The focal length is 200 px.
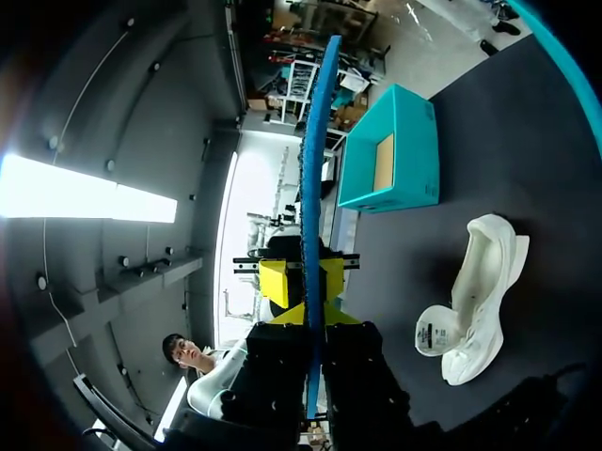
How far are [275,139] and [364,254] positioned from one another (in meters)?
4.699

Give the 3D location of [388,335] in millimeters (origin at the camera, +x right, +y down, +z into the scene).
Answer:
(215, 309, 496)

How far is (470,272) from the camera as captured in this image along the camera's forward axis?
23.2 centimetres

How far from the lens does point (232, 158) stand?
14.523ft

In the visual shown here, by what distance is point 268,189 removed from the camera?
4621 mm

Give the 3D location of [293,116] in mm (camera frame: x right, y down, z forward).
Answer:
(-580, -2884, 4374)

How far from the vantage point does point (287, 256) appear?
0.697 ft

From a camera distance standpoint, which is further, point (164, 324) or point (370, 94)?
point (164, 324)

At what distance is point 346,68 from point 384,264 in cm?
321.6

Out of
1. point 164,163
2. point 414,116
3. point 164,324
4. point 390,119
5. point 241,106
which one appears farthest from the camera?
point 241,106

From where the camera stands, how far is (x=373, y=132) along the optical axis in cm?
64.6

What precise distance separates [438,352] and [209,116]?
5490mm

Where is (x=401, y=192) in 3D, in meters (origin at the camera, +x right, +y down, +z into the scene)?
(0.177, -0.081, 0.379)

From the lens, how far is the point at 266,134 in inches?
178.88

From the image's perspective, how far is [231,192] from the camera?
14.871 ft

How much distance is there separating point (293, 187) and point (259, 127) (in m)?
1.999

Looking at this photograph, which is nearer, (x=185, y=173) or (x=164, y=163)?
(x=164, y=163)

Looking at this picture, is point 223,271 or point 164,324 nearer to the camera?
point 164,324

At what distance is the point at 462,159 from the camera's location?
322 millimetres

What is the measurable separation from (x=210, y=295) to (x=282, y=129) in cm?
471.8

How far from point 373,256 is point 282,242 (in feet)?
1.738

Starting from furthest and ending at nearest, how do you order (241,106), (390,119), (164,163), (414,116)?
(241,106), (164,163), (390,119), (414,116)

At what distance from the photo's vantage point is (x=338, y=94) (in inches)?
123.14
